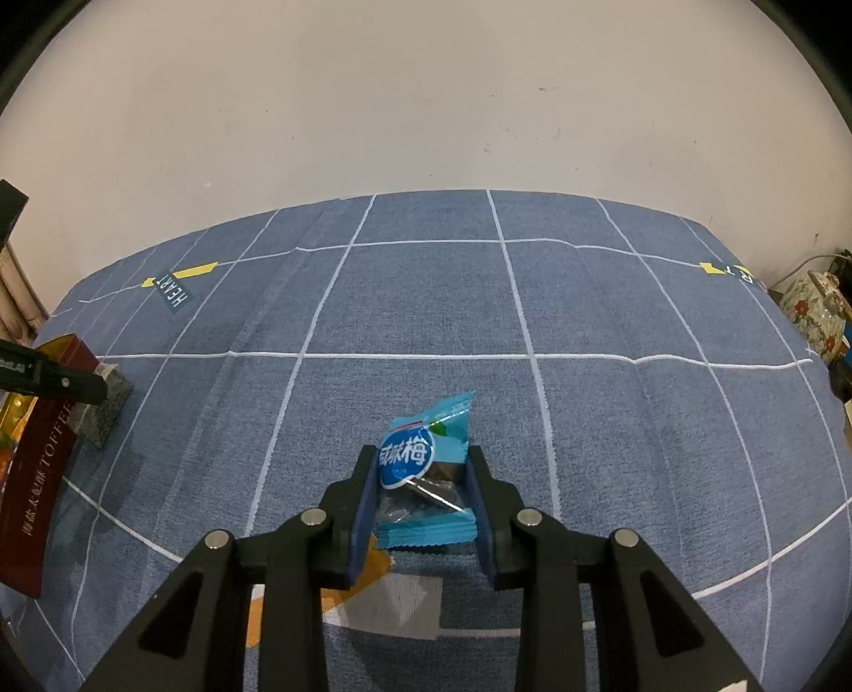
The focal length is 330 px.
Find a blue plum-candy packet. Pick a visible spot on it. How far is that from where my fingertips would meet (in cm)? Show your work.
Where the fingertips would meet: pixel (421, 458), depth ~ 12.9 cm
Blue plum-candy packet: pixel (424, 450), depth ~ 10.2 cm
Ahead = object depth - fingertip depth = 10.2 - 12.9 = -2.7 cm
Right of the fingertips ~ 0.1 cm
Down from the fingertips ~ -1.0 cm
Distance = sqrt(ahead**2 + right**2 + down**2) = sqrt((-2.7)**2 + 0.1**2 + (-1.0)**2) = 2.9 cm
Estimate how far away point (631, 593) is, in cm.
4.6
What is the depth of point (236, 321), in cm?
20.7
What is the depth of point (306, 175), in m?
0.319
